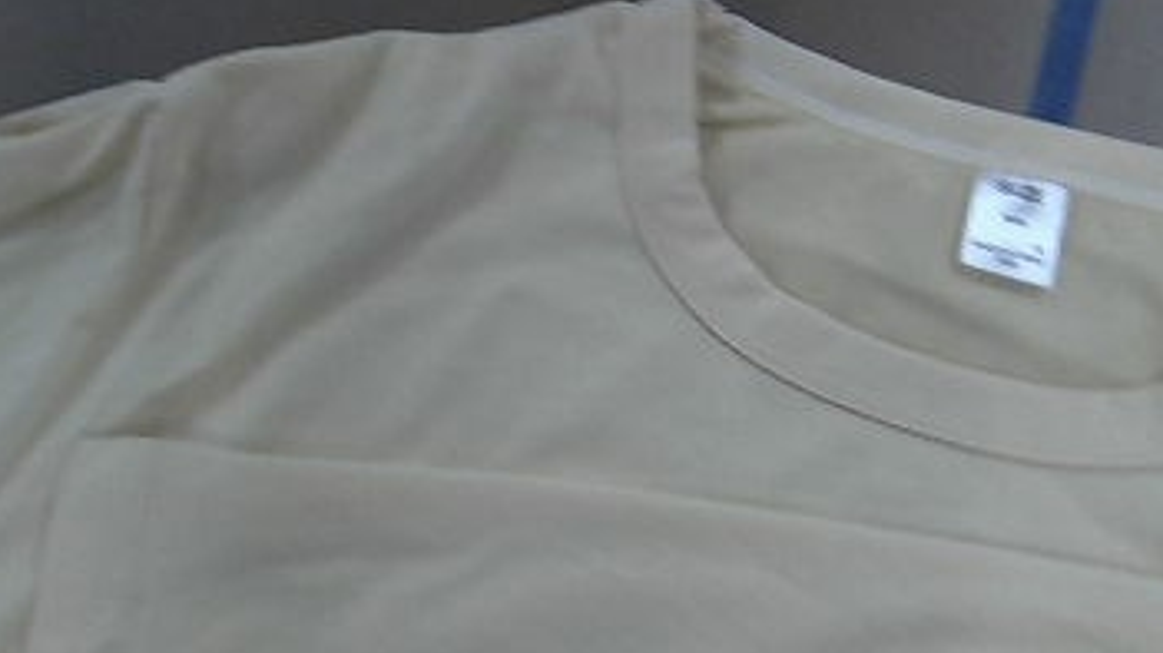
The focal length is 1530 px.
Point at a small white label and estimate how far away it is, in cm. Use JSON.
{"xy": [1022, 213], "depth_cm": 35.0}
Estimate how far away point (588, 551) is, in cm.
33.1
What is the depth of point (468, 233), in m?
0.361
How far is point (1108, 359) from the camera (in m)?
0.337
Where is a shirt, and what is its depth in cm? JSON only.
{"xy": [415, 518], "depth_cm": 33.7}
